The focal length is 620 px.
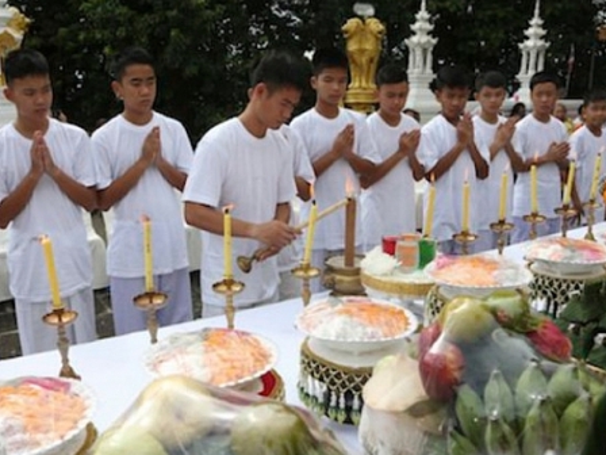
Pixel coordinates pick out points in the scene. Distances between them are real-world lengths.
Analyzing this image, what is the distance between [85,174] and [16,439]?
5.80 ft

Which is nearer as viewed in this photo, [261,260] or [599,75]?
[261,260]

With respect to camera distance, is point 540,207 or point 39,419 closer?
point 39,419

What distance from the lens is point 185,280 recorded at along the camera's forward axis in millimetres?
2813

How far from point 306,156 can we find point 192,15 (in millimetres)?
6477

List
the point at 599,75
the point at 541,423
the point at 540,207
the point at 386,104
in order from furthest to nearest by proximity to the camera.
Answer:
the point at 599,75, the point at 540,207, the point at 386,104, the point at 541,423

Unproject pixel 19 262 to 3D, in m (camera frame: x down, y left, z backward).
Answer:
(0.14, 1.12, -2.41)

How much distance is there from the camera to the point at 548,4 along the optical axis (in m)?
12.8

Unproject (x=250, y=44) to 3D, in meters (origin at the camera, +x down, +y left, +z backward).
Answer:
(-3.01, 0.86, -10.11)

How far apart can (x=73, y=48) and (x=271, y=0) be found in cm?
352

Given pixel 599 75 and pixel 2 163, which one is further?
pixel 599 75

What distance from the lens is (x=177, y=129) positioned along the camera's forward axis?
2.76 m

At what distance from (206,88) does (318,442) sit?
938cm

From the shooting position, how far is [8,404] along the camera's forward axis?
992 mm

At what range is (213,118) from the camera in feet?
31.5

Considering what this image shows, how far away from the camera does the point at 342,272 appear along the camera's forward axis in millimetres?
1740

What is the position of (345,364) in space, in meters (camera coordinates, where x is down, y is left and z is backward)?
(0.26, -0.08, -1.17)

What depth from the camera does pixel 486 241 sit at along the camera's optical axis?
3.89 m

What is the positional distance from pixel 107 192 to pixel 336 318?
1619 millimetres

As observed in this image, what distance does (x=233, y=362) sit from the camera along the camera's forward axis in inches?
45.3

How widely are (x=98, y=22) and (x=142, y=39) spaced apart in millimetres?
646

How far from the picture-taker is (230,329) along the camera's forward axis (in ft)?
4.29

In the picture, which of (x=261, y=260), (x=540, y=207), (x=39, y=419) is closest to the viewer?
(x=39, y=419)
